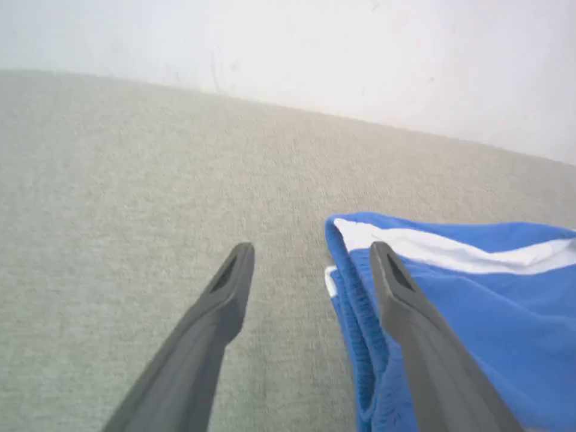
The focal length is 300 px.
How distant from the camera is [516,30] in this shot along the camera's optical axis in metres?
0.457

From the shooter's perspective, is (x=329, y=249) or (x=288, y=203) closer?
(x=329, y=249)

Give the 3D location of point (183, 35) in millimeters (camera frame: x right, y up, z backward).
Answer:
(-160, 277, -460)

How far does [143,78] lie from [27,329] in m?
0.461

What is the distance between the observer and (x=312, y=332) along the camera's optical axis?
17.5 cm

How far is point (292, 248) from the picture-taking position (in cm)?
21.1

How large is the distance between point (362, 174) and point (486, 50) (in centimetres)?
42.7

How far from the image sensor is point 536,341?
0.167m

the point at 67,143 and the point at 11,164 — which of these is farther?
the point at 67,143

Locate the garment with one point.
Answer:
(510, 300)

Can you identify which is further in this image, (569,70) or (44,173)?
(569,70)

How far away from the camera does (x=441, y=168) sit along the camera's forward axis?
34.2 cm

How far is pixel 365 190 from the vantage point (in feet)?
0.898

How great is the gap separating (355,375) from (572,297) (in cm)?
19.3

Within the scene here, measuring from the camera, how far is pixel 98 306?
0.555 feet

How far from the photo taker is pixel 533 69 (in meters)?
0.506

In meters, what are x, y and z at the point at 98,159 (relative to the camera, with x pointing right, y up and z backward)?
(-0.152, 0.045, -0.252)

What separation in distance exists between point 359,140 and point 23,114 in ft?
1.121
